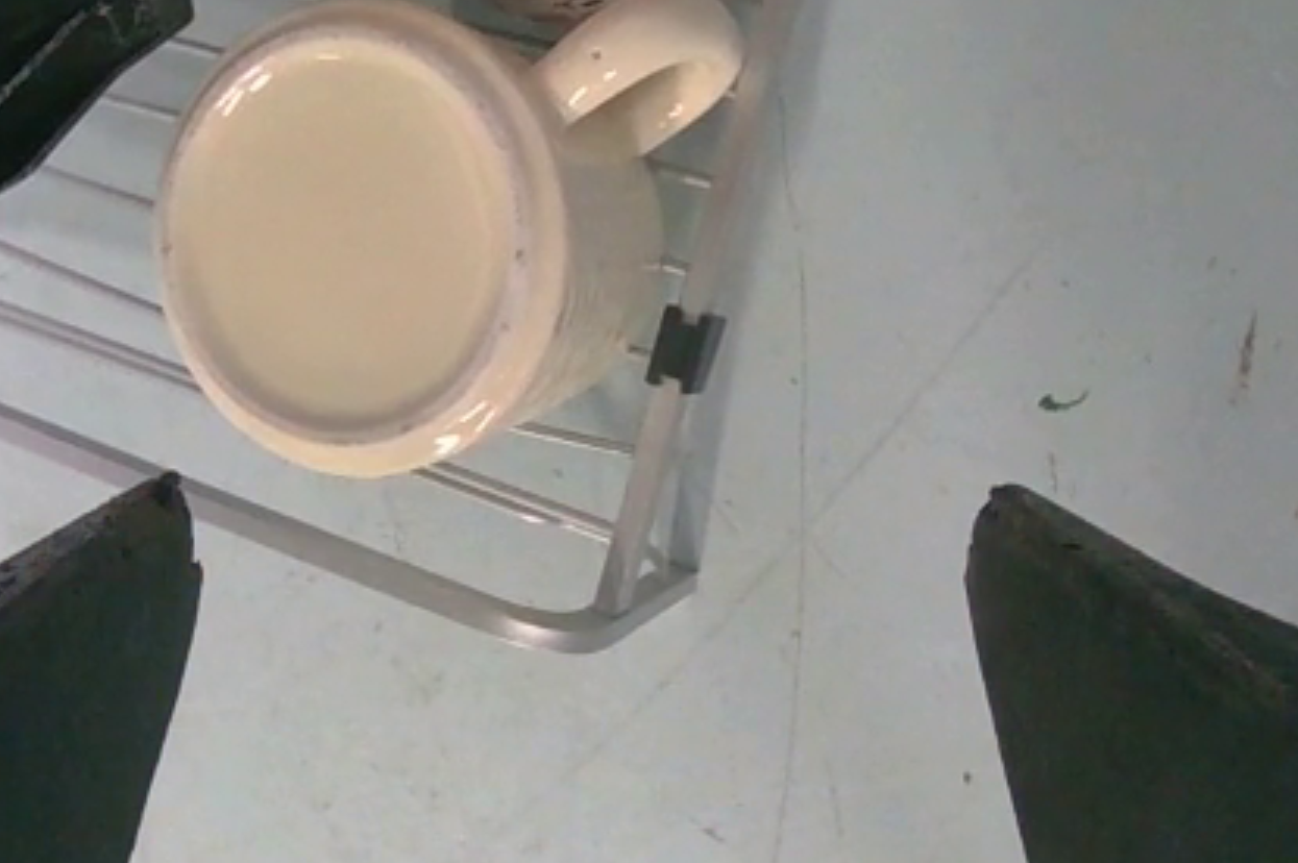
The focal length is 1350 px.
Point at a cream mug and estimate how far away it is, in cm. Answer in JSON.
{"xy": [401, 232], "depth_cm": 28.1}
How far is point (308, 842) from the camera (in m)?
0.449
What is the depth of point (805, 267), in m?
0.380
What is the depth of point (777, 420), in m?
0.384
